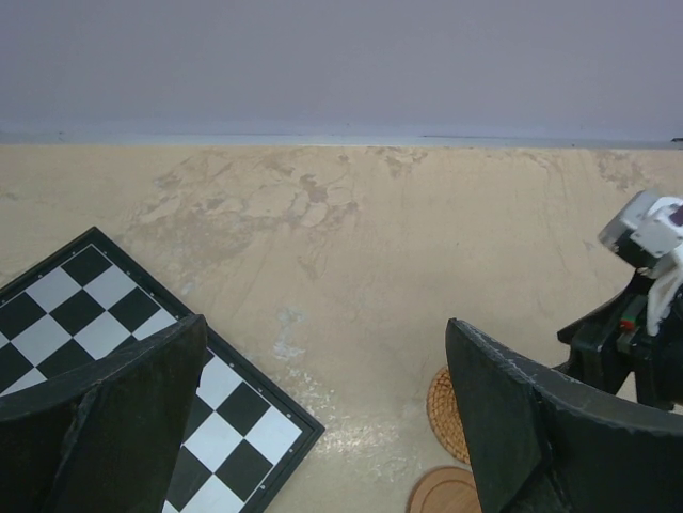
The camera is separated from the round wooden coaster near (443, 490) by 37.7 centimeters.
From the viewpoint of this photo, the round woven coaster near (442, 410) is 41.4 centimeters away.
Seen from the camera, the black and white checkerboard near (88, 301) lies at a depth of 39.3 centimeters.
